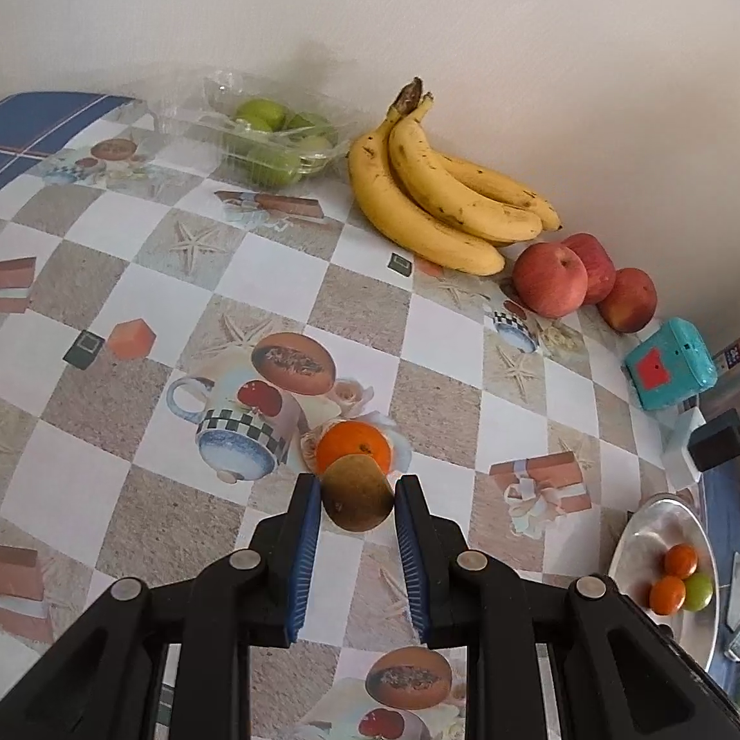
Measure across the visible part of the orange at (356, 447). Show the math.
Actual size: about 3.8 cm
Edges: (315, 449), (390, 446)
Size in pixels = sqrt((390 - 315)^2 + (449 - 446)^2) = 75 px
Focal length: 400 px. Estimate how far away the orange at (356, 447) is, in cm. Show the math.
Distance = focal length * actual size / size in pixels = 400 * 3.8 / 75 = 20.3 cm
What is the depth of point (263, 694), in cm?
14.7
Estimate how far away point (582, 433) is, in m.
0.293
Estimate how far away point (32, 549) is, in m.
0.140
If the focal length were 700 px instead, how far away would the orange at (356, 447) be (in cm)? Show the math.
Distance = focal length * actual size / size in pixels = 700 * 3.8 / 75 = 35.5 cm
